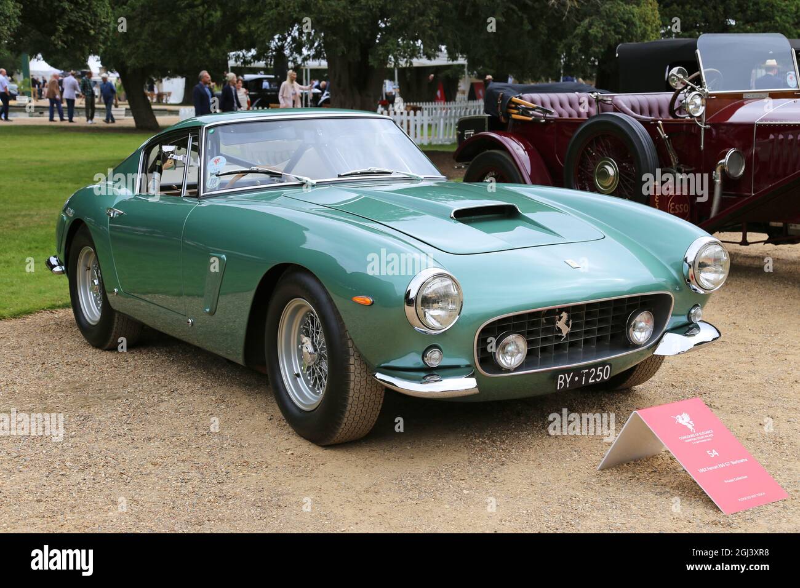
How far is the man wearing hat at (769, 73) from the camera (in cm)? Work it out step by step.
Endpoints: (753, 81), (785, 81)
Real size: about 29.3 cm
Apparent size = 785 - 753 = 32 px
Focal length: about 910 px
Distance = focal length * real size / apparent size = 910 * 29.3 / 32 = 833.2 cm
